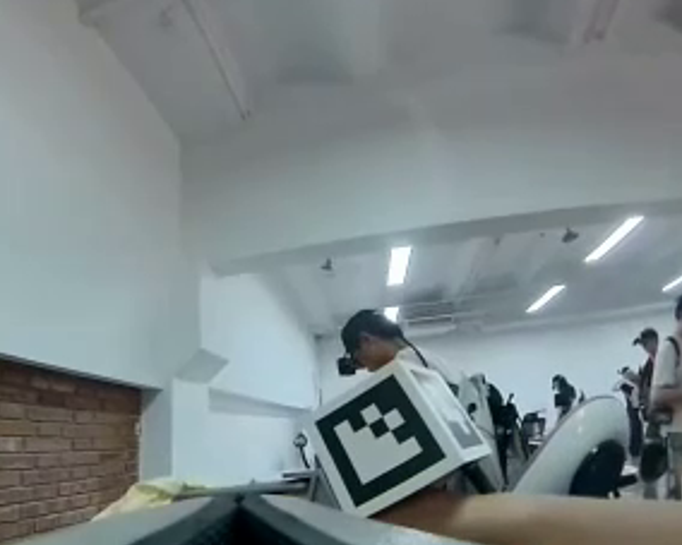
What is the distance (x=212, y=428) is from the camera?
203.7 centimetres

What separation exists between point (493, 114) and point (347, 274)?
2676mm

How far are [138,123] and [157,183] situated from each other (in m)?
0.358

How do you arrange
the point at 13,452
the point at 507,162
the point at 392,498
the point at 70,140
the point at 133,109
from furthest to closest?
the point at 507,162 > the point at 133,109 > the point at 70,140 > the point at 13,452 > the point at 392,498

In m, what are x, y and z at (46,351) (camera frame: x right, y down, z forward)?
(-0.978, 0.247, 0.933)

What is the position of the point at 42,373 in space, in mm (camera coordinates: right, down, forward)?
(-1073, 348, 985)

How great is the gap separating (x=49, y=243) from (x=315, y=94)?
73.80 inches

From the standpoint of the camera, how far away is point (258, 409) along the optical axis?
306.1 cm

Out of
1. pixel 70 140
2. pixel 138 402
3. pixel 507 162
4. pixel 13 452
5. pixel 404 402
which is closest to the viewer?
pixel 404 402

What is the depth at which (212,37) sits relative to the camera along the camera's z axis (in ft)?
5.731

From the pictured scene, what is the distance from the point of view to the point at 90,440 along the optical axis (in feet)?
3.797

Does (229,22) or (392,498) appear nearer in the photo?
(392,498)

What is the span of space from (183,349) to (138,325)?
0.272 meters

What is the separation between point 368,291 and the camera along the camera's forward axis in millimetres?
5080

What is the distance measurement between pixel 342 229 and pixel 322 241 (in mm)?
123

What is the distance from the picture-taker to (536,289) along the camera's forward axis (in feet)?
17.667

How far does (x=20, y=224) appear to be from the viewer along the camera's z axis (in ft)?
2.954

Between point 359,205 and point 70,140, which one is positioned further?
point 359,205

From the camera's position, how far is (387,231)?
197.0 cm

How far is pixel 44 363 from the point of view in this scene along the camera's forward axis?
0.912m

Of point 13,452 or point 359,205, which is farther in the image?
point 359,205

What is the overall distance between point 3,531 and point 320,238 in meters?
1.927

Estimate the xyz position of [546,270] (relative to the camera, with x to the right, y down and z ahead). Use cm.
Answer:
(297.0, -9.3, 521.7)
